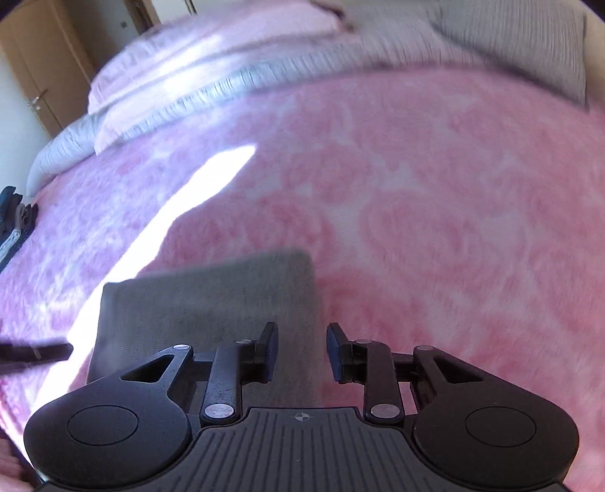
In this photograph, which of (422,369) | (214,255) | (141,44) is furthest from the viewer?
(141,44)

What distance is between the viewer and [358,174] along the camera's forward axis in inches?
13.19

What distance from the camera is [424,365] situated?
75 millimetres

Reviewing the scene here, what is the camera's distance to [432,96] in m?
0.436

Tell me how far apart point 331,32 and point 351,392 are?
673 mm

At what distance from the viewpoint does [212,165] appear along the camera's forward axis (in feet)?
1.463

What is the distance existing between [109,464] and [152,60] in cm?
76.9

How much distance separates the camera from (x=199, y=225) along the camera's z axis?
35.1 centimetres

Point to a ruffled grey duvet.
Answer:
(403, 45)

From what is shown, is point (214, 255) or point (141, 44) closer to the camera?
point (214, 255)

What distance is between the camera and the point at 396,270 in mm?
238

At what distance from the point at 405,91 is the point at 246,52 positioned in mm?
366

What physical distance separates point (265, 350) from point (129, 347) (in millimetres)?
163

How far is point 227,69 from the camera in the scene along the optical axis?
53.8 cm

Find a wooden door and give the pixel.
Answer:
[34, 76]

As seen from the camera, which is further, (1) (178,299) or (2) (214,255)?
(2) (214,255)

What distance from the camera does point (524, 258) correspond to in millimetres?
209

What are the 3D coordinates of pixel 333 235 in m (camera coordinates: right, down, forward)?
(0.032, -0.024, 0.281)

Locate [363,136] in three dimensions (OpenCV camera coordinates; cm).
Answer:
(9.2, -18.8, 39.1)
